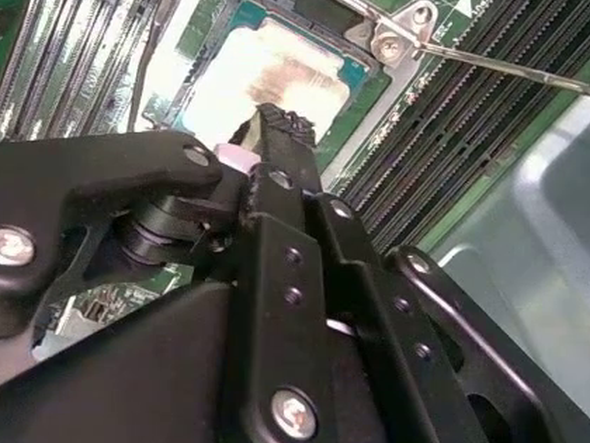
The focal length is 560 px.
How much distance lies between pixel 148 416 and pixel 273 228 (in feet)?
0.141

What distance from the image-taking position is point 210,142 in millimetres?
180

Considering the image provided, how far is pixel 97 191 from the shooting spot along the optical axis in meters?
0.086

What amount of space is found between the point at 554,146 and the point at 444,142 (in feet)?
0.123

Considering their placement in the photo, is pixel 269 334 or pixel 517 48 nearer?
pixel 269 334

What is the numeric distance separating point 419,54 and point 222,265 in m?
0.105

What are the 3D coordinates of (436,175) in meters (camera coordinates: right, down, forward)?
(0.049, -0.017, 0.202)

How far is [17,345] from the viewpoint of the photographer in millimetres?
66

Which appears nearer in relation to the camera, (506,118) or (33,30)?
(33,30)

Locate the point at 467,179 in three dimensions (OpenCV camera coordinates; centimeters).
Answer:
(6.1, -1.5, 20.4)

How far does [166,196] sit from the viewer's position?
0.103 metres

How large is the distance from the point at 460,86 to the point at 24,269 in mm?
155

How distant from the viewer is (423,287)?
0.383 ft

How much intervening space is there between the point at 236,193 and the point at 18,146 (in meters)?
0.048

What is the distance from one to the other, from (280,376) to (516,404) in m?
0.055

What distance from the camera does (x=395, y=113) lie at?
188 millimetres

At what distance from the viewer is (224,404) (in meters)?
0.066

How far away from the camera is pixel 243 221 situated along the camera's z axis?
0.104 meters

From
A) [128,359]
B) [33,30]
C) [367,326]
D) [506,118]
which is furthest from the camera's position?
[506,118]

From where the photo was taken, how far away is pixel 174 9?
0.523 ft

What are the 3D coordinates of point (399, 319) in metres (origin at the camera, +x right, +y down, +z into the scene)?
(0.017, 0.016, 0.094)

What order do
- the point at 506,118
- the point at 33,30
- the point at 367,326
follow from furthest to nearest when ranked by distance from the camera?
the point at 506,118
the point at 33,30
the point at 367,326

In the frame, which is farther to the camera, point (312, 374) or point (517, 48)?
point (517, 48)
